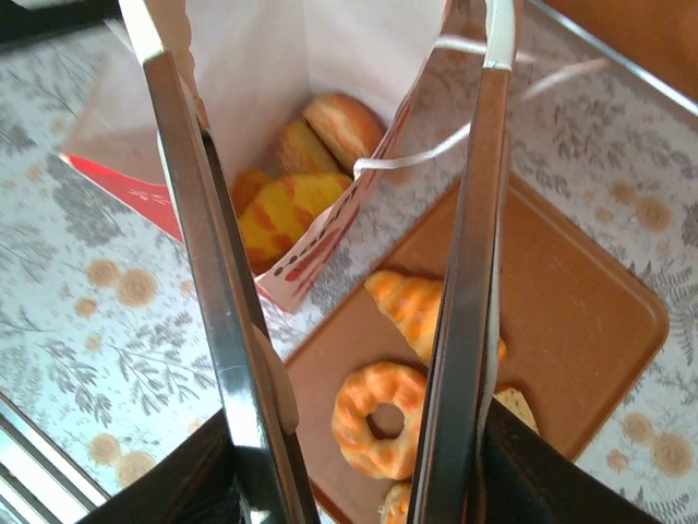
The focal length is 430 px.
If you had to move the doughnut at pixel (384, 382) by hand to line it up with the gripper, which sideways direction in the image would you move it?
Left.
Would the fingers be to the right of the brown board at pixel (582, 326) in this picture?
No.
